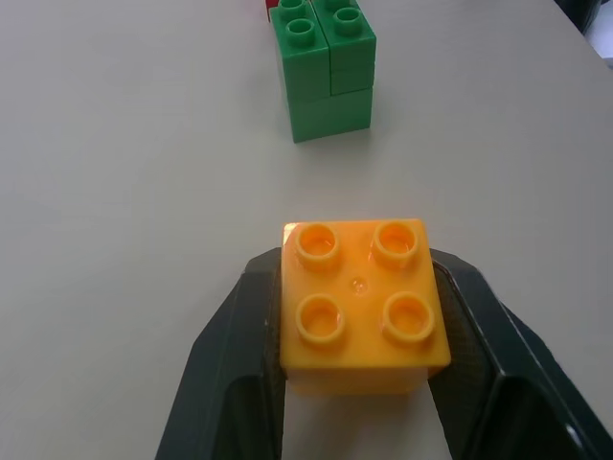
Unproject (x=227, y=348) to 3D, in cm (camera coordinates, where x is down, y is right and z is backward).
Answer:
(1.9, -1.3, -6.1)

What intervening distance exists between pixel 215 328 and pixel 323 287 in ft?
0.077

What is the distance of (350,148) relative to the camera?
0.495 feet

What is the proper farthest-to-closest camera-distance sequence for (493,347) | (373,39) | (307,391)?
(373,39) > (307,391) > (493,347)

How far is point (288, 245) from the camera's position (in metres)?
0.084

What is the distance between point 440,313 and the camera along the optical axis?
0.074 metres

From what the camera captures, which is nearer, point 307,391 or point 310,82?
point 307,391

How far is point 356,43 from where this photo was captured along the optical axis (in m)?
0.126

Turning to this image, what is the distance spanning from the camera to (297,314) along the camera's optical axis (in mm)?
71

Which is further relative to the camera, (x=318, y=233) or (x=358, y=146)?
(x=358, y=146)

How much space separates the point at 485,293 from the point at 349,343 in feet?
0.091

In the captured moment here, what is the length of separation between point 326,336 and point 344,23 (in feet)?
0.346

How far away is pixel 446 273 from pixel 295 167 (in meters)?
0.086

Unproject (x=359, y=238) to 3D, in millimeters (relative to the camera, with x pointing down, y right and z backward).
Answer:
(1, 12, -83)

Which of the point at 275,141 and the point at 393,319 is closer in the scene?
the point at 393,319

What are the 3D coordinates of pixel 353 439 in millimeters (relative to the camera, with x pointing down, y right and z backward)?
(49, 11, -87)

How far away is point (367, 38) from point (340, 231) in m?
0.078

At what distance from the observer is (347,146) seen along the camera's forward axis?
0.151 metres

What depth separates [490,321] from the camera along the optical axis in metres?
0.065

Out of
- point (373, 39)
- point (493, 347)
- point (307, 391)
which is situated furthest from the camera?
point (373, 39)

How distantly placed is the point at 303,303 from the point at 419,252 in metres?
0.028

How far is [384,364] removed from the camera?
70 mm

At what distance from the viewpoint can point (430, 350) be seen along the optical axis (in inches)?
2.77
